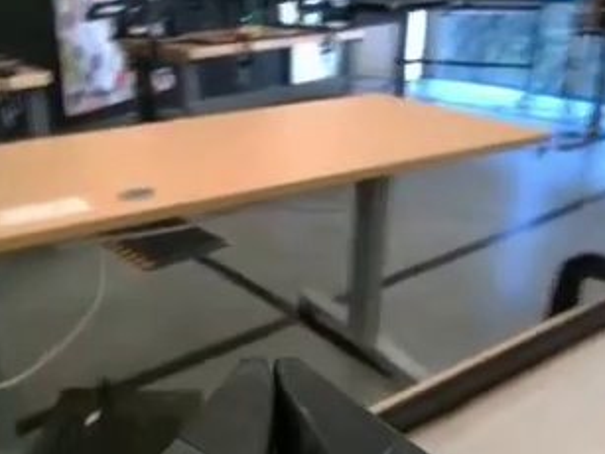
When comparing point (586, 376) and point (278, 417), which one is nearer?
point (278, 417)

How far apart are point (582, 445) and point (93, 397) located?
2.405 feet

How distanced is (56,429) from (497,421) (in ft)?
2.166

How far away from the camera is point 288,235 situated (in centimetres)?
294.1

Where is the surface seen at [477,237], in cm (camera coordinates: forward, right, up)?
(292.5, 74.9, -5.5)

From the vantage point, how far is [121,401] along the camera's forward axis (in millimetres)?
989

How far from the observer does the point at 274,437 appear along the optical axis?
8.2 centimetres

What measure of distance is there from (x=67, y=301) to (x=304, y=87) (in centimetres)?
183.0

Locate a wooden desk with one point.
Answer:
(164, 166)

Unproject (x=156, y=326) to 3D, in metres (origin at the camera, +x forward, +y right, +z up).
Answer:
(2.184, -0.517, -0.350)

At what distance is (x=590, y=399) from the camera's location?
607 mm

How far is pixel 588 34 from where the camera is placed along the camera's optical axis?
3831 millimetres

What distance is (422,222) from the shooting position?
10.155 ft

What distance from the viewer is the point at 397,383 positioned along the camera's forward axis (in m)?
1.918

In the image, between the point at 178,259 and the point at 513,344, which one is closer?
the point at 513,344

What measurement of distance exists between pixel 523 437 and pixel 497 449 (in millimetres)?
30

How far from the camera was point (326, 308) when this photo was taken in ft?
7.520

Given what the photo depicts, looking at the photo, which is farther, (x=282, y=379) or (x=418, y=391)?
(x=418, y=391)
